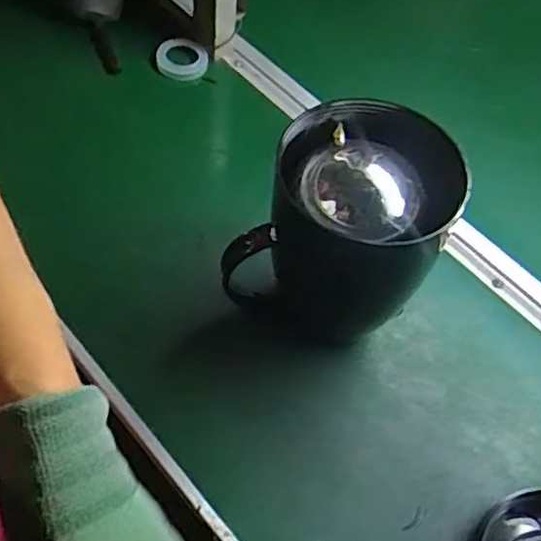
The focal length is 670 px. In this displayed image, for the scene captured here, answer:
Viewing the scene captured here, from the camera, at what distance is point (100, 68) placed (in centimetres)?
76.1

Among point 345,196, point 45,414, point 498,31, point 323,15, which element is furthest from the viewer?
point 323,15

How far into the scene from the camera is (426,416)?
55.3cm

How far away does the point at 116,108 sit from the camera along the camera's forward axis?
76.6cm

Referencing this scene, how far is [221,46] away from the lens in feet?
2.510

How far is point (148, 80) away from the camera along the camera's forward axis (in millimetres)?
761

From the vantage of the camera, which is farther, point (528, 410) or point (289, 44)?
point (289, 44)

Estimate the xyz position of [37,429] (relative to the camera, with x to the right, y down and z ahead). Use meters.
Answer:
(-0.087, 0.060, 0.252)

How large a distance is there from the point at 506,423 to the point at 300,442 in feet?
0.574

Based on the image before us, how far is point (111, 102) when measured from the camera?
2.513 ft

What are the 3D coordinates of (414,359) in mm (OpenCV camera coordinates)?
(126, 78, 581)

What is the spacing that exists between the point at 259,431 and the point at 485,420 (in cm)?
18.9

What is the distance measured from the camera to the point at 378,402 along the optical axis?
1.829 feet

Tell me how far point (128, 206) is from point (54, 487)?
18.93 inches

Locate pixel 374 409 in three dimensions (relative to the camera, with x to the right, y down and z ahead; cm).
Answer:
(8.7, 11.6, 55.4)

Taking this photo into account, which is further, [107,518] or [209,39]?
[209,39]

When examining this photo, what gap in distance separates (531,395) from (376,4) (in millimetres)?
871

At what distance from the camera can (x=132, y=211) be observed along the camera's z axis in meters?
0.693

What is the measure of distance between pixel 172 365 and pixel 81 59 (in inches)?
16.31

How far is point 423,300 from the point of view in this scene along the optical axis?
61.2 centimetres

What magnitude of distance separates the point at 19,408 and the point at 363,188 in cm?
29.2

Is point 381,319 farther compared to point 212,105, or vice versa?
point 212,105

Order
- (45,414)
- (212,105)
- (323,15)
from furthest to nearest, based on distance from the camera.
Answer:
(323,15) → (212,105) → (45,414)
